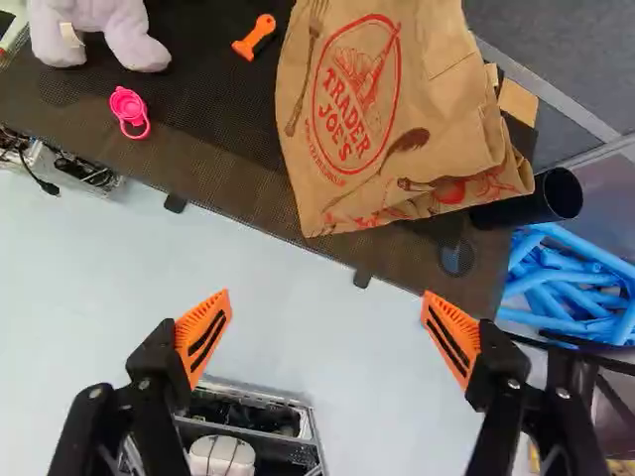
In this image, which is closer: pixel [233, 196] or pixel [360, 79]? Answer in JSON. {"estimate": "pixel [360, 79]"}
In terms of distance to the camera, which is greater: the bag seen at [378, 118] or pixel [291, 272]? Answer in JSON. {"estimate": "pixel [291, 272]"}
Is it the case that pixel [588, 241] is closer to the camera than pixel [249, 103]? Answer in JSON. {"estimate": false}
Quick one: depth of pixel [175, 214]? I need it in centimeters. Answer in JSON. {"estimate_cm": 101.0}
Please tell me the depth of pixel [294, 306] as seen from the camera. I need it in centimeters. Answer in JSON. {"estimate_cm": 105.3}
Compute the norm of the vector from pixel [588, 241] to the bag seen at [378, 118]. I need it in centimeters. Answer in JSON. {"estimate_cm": 146.6}
